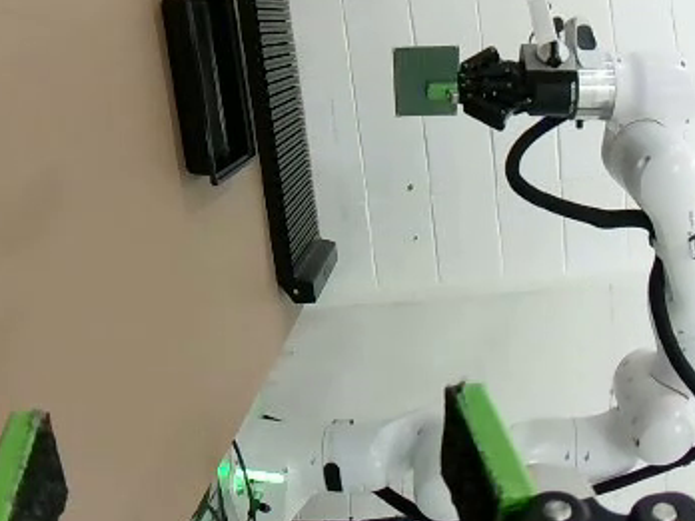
distance the spot at pixel column 202, row 182 and the spot at pixel column 572, row 168
[feet]
approx. 5.1 ft
Estimate how far from the lens the spot at pixel column 338, row 172 is. [feet]
approx. 6.9 ft
what's the real distance the spot at pixel column 580, row 356 to the spot at pixel column 338, row 172
[feet]
approx. 3.0 ft
How far away from the viewer does the spot at pixel column 202, row 182 sit? [feet]
approx. 2.2 ft
Tell me how far into the scene the spot at pixel column 572, row 168 sits, measured from the camera. [feet]
approx. 6.6 ft
Range to the spot at pixel column 430, row 224? [feet]
approx. 6.9 ft
If I'm looking through this camera, how far away is the spot at pixel column 522, row 230? [feet]
approx. 6.8 ft
From the camera's point of view, is the spot at pixel column 508, row 288 more than 4 ft away? (yes/no)
yes
